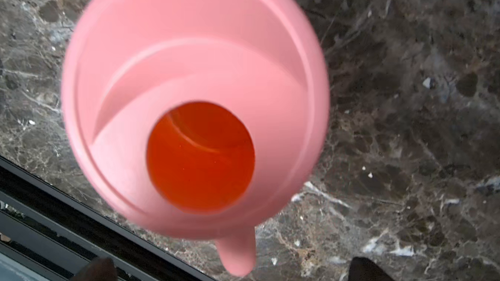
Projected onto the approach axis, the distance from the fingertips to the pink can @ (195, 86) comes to 1.5 cm.
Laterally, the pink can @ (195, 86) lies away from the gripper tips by 1.1 cm to the left.
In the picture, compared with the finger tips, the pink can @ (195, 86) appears higher.
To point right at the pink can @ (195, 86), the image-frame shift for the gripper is up.
